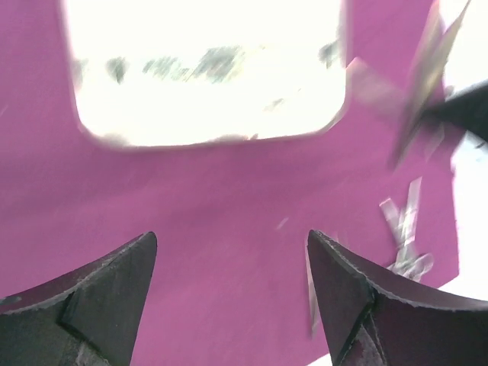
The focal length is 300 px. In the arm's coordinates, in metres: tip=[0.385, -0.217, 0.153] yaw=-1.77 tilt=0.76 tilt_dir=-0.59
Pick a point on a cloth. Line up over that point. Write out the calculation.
Cloth: at (231, 211)
Going straight down, the gripper lands at: (188, 192)
Gap right in the picture ≈ 0.041 m
Gap up in the picture ≈ -0.021 m
Picture right, in the arm's axes = (cos(yaw), sin(yaw)) = (cos(-1.77), sin(-1.77)) = (-0.198, -0.980)
Picture up, in the arm's axes = (-sin(yaw), cos(yaw)) = (0.980, -0.198)
Move = gap right × picture right + gap up × picture up = 0.041 × (-0.198, -0.980) + (-0.021) × (0.980, -0.198) = (-0.029, -0.036) m
Target = tip + move = (0.385, -0.217) + (-0.029, -0.036) = (0.356, -0.253) m
Length of the move = √((-0.029)² + (-0.036)²) = 0.046 m
Lined up already (within 0.02 m)? 0.046 ≥ 0.02, so no
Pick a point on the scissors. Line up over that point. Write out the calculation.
Scissors: at (410, 264)
Going straight down, the gripper lands at: (188, 192)
Gap right in the picture ≈ 0.289 m
Gap up in the picture ≈ -0.114 m
Picture right, in the arm's axes = (cos(yaw), sin(yaw)) = (cos(-1.77), sin(-1.77)) = (-0.198, -0.980)
Picture up, in the arm's axes = (-sin(yaw), cos(yaw)) = (0.980, -0.198)
Move = gap right × picture right + gap up × picture up = 0.289 × (-0.198, -0.980) + (-0.114) × (0.980, -0.198) = (-0.169, -0.261) m
Target = tip + move = (0.385, -0.217) + (-0.169, -0.261) = (0.216, -0.478) m
Length of the move = √((-0.169)² + (-0.261)²) = 0.311 m
Lined up already (within 0.02 m)? 0.311 ≥ 0.02, so no
